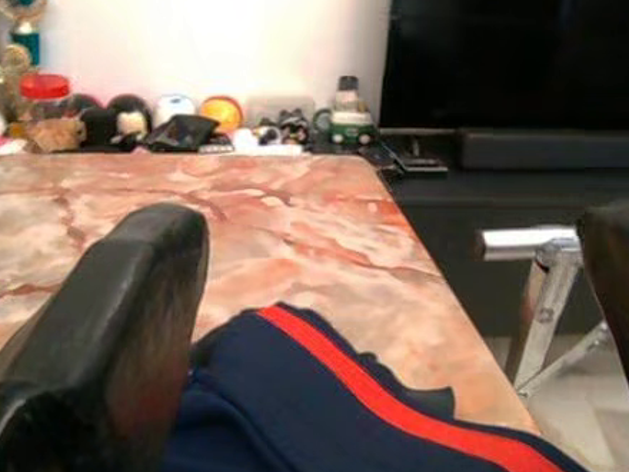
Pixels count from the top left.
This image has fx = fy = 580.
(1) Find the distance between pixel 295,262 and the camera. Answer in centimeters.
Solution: 48.9 centimeters.
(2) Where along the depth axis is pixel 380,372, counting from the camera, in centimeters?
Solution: 33.2 centimeters.
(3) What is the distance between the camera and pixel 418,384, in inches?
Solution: 13.2 inches.
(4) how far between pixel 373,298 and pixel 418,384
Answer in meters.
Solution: 0.114 meters.
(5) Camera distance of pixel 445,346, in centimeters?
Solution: 38.9 centimeters.
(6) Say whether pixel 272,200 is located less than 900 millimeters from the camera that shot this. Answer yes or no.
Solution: Yes.
